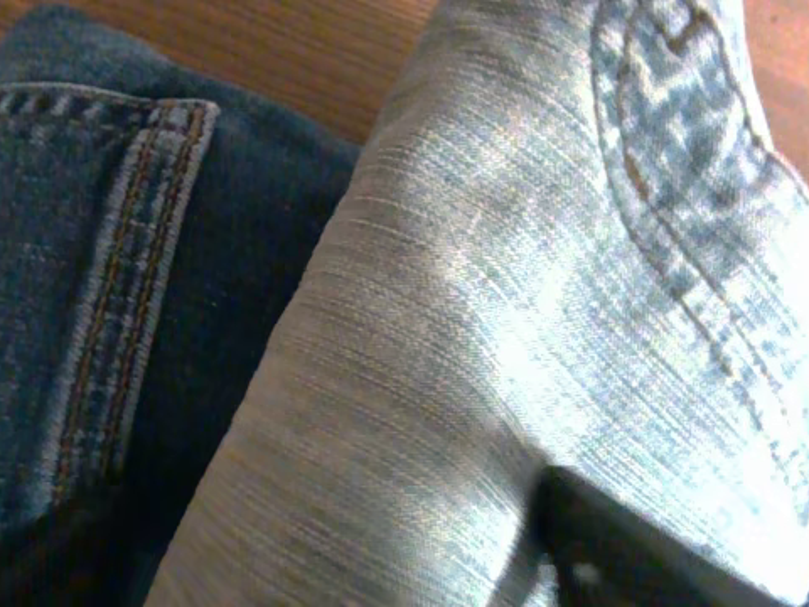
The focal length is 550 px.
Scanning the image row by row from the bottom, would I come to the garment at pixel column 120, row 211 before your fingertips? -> No
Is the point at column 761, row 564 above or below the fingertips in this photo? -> Below
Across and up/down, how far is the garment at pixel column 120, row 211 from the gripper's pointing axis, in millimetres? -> 40 millimetres left; 43 millimetres up
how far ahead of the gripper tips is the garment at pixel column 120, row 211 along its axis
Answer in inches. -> Approx. 1.1 inches
